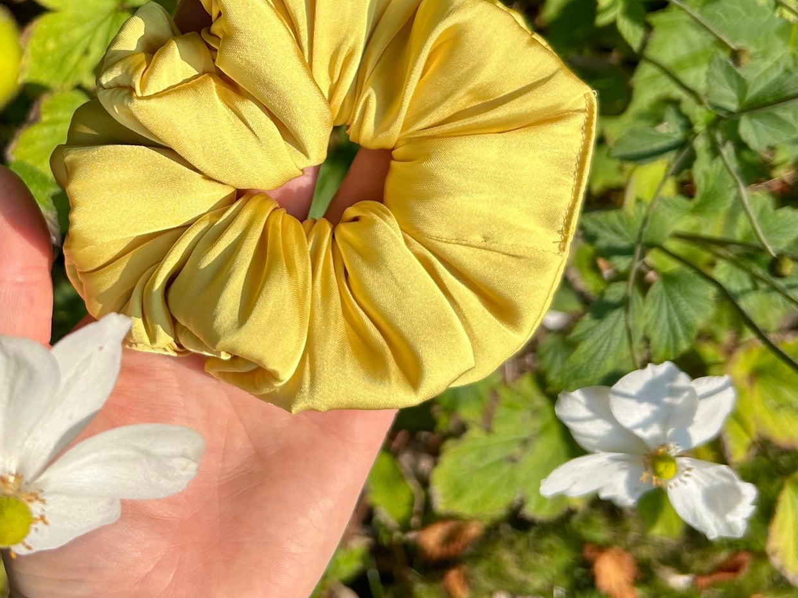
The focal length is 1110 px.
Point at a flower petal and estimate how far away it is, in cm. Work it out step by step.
Position in the image: (127, 464)
Endpoints: (36, 481), (203, 449)
Apparent span = √((203 − 36)² + (481 − 449)²) = 170 px
Real span ≈ 3.8 cm
Distance = focal length × real span / apparent span = 1110 × 3.8 / 170 = 24.8 cm
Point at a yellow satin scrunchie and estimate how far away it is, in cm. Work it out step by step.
Position in the image: (278, 123)
Endpoints: (56, 161), (581, 183)
Apparent span = √((581 − 56)² + (183 − 161)²) = 525 px
Real span ≈ 11.9 cm
Distance = focal length × real span / apparent span = 1110 × 11.9 / 525 = 25.2 cm
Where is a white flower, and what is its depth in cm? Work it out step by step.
Position in the image: (656, 447)
Endpoints: (558, 404), (756, 491)
Apparent span = √((756 − 558)² + (491 − 404)²) = 216 px
Real span ≈ 5.8 cm
Distance = focal length × real span / apparent span = 1110 × 5.8 / 216 = 29.8 cm
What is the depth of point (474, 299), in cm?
25.1
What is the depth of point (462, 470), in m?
0.37
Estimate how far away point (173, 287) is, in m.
0.25
